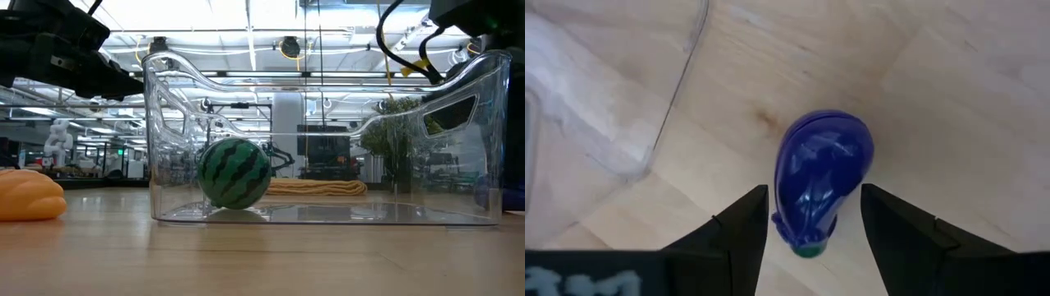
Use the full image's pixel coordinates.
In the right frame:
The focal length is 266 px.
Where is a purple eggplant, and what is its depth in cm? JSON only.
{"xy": [822, 167], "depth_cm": 9.7}
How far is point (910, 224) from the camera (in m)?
0.069
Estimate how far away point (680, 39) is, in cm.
12.7
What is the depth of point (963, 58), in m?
0.095
